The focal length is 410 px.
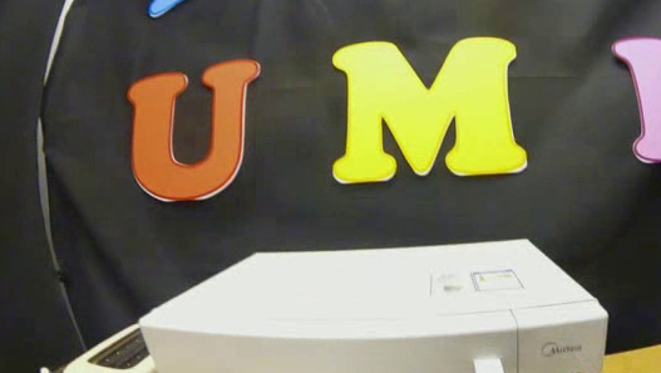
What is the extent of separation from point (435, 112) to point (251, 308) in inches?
19.78

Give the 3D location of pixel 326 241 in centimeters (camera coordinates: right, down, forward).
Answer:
(-0.9, 10.9, 70.9)

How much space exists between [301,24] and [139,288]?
2.191 ft

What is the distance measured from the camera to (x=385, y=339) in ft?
0.83

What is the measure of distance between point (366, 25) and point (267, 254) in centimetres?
49.2

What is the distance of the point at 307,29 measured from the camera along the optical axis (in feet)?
2.38

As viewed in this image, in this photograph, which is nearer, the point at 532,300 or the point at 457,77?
the point at 532,300

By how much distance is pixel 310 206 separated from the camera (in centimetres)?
71.4

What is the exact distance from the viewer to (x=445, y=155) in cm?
67.2

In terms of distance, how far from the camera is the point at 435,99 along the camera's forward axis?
2.217 feet

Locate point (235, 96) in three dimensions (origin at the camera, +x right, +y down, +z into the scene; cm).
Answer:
(-19.1, -19.1, 73.9)

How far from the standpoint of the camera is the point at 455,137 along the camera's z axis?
669 mm

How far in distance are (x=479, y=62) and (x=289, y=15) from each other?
0.39 m

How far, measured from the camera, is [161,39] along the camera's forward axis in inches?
30.38

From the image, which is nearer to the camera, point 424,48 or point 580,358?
point 580,358

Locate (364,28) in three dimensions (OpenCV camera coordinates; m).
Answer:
(0.043, -0.336, 0.706)

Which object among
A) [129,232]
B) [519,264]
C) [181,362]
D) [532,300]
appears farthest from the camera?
[129,232]

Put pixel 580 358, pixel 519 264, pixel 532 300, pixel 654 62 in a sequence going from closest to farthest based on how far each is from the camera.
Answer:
pixel 580 358 < pixel 532 300 < pixel 519 264 < pixel 654 62

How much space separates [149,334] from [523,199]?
2.013 ft

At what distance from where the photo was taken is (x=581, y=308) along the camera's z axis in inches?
9.11

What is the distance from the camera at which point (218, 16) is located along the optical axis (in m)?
0.76

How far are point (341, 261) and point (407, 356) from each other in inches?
8.64

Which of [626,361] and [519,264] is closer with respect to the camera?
[519,264]
